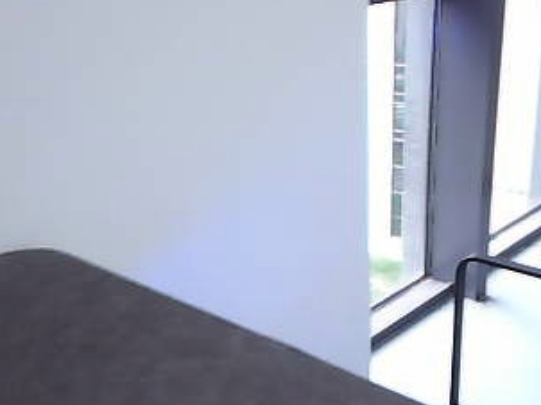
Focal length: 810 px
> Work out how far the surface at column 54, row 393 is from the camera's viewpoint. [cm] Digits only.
63.0
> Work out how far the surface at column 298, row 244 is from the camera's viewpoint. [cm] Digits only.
127.8
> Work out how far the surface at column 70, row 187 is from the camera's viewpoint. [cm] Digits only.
94.1
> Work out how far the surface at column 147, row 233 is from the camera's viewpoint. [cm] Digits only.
104.2
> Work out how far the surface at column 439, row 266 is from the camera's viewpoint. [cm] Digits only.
259.7
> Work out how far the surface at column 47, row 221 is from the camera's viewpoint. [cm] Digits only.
93.0
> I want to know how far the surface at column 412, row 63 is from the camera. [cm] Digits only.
236.8
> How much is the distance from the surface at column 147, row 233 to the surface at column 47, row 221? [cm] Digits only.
14.8
